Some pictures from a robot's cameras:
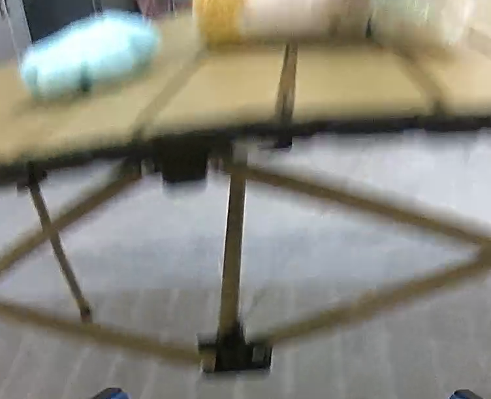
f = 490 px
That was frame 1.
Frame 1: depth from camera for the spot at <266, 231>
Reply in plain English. 1062 millimetres or so.
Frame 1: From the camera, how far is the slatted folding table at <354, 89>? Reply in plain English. It's about 194 millimetres away.
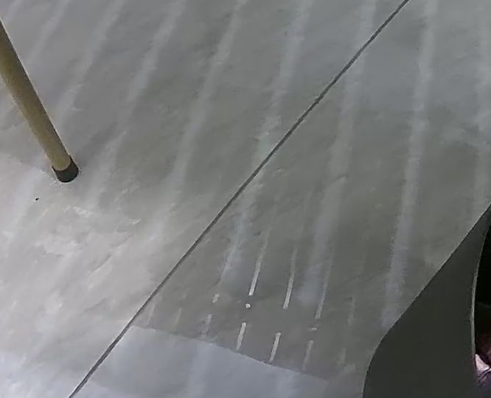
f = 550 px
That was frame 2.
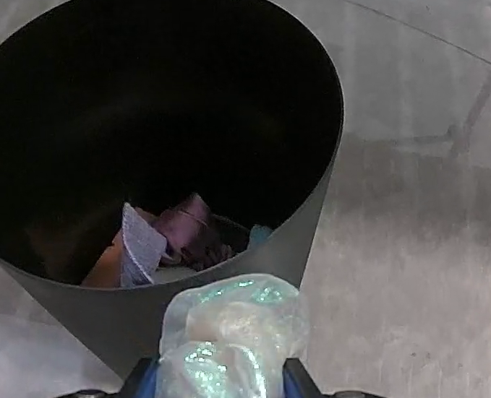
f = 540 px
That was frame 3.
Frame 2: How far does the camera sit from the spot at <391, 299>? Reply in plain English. About 479 millimetres.
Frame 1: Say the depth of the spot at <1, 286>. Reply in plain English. About 1064 millimetres.
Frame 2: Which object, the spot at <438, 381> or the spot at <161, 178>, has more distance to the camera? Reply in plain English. The spot at <161, 178>, by depth.
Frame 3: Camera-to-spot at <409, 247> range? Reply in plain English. The depth is 537 millimetres.
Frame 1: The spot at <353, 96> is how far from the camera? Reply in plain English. Maybe 185 millimetres.
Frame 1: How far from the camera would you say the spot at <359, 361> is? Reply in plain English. The depth is 691 millimetres.
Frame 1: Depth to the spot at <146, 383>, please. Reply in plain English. 722 millimetres.
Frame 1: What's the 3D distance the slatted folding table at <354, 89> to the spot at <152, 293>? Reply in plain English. 807 millimetres
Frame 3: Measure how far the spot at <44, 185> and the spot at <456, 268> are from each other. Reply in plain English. approx 402 millimetres
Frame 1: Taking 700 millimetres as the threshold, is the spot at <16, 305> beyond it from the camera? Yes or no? no
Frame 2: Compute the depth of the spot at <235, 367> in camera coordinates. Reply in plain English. About 456 millimetres.
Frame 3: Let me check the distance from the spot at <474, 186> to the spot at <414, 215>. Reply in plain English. Just about 90 millimetres.
